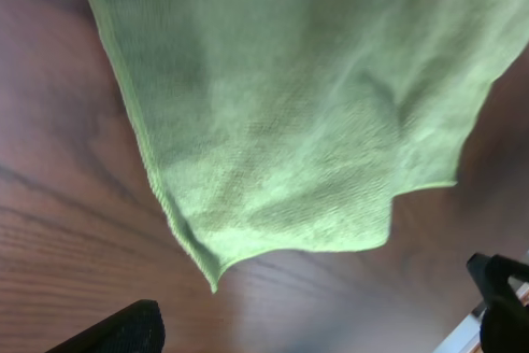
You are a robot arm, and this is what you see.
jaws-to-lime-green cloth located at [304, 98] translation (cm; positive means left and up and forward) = +0.5, +3.5, +11.6
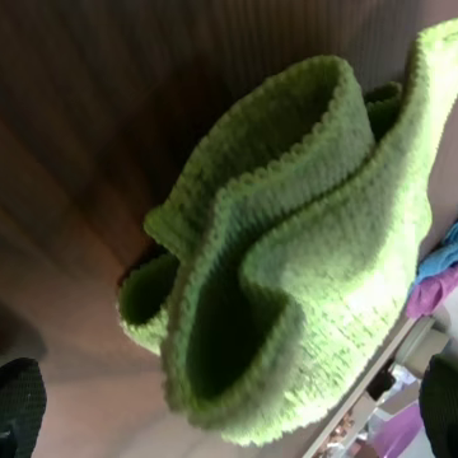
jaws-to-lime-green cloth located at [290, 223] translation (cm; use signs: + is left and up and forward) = -1.5, +3.4, +1.0
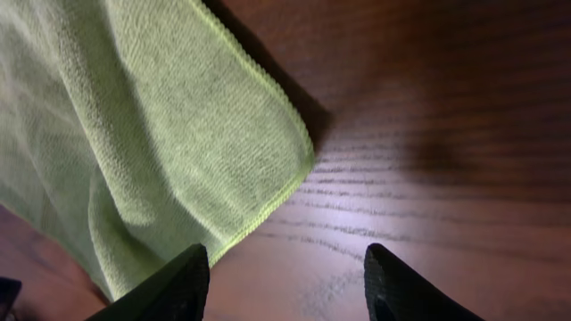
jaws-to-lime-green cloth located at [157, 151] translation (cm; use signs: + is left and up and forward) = +6.9, +0.9, +7.4
